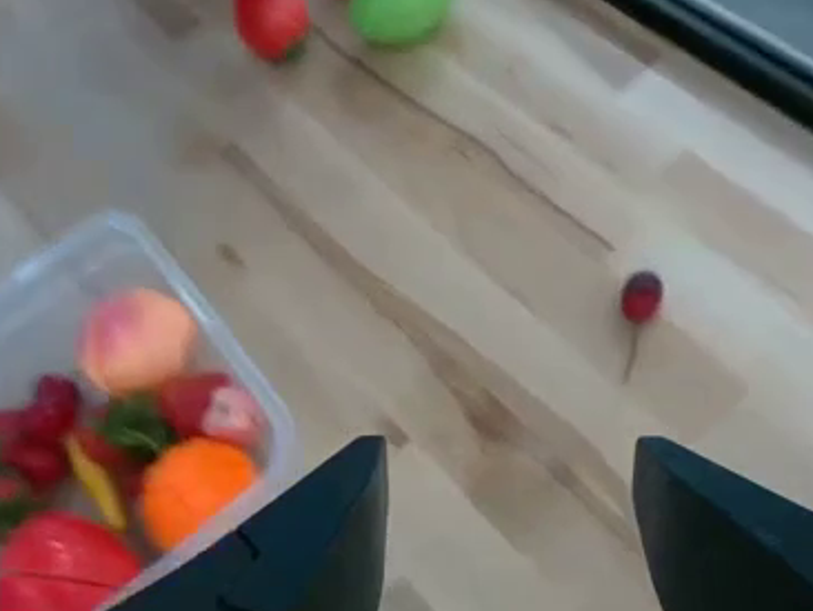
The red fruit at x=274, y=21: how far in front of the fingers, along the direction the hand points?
37.7 centimetres
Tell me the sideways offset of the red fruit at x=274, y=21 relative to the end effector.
Left 12.4 centimetres
